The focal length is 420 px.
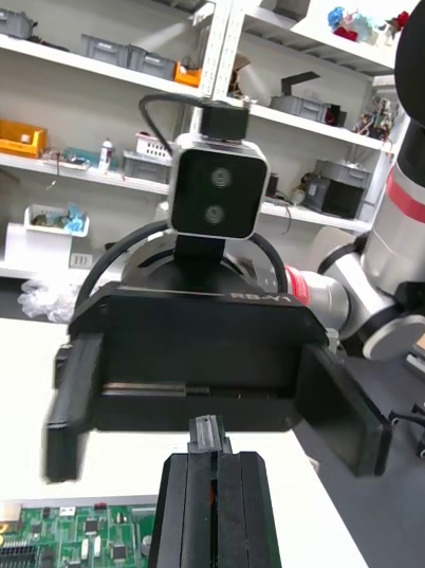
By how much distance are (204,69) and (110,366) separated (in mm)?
2442

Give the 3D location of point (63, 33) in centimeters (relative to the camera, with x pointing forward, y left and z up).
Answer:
(234.7, 84.7, 143.2)

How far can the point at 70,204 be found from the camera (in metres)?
2.544

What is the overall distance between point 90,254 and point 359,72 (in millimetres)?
2260

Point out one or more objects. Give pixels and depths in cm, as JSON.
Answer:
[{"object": "board", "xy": [49, 565], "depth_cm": 31.4}]

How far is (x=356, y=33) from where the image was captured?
257.0cm

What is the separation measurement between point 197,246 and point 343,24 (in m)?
2.956

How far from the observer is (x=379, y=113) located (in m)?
2.869

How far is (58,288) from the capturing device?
2391 millimetres

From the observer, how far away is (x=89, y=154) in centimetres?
256.1

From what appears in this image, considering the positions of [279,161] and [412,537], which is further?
[279,161]

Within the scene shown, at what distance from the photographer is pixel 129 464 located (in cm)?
61.1

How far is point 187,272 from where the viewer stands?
8.10 inches

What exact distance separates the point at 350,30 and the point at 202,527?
3.113 m

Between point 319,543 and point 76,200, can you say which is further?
point 76,200

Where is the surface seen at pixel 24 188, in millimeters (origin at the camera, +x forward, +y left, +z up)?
(2500, 1124, 572)

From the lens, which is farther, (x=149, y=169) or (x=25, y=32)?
(x=149, y=169)

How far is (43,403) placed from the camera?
0.697m
